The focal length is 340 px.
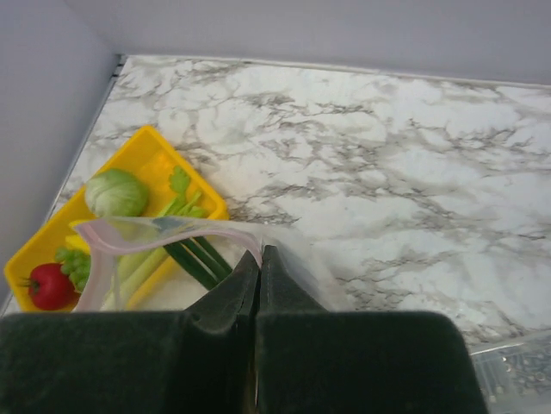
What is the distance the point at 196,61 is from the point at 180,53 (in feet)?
0.167

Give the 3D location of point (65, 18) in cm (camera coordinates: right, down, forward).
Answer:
(-44.2, -39.6, 69.6)

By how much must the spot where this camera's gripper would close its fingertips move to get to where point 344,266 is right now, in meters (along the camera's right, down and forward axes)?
(0.106, 0.067, 0.354)

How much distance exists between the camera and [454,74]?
1.806 ft

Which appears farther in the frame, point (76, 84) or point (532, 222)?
point (76, 84)

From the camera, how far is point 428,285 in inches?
18.31

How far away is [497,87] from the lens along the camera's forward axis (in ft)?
1.725

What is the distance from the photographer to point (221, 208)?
521mm

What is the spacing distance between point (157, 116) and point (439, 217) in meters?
0.568

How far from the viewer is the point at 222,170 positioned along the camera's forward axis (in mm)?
614

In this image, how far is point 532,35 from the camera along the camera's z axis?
45.2 centimetres

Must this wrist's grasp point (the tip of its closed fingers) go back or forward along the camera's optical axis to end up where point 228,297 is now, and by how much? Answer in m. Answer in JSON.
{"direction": "back", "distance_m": 0.061}

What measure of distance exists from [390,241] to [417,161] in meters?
0.135

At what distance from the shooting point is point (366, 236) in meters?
0.508

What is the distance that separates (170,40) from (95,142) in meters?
0.270

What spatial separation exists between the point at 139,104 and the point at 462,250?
2.217 feet

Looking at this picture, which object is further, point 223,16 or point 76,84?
point 76,84

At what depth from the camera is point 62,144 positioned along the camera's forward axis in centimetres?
74.2

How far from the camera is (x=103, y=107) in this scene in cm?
75.3

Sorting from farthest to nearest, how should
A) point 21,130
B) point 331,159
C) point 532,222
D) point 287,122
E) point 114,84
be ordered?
1. point 114,84
2. point 21,130
3. point 287,122
4. point 331,159
5. point 532,222

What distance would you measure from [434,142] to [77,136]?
2.456 feet

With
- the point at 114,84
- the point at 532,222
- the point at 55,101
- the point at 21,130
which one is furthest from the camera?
the point at 114,84

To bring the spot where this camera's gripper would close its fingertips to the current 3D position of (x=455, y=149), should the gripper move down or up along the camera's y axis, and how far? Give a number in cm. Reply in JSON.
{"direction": "up", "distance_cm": 11.0}

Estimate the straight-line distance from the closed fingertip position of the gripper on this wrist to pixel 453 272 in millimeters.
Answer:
404

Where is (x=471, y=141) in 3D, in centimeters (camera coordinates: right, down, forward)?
(29.5, -10.3, 51.1)

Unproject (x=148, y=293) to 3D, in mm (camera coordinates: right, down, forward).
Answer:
(-206, 135, 536)

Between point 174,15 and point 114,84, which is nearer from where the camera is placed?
point 174,15
